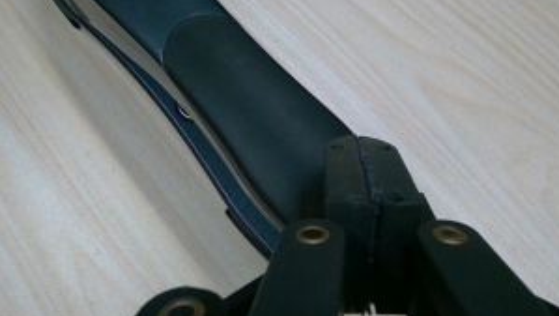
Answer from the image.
| pixel x=88, y=109/the stapler seen at x=243, y=98 farther from lens | pixel x=88, y=109 |
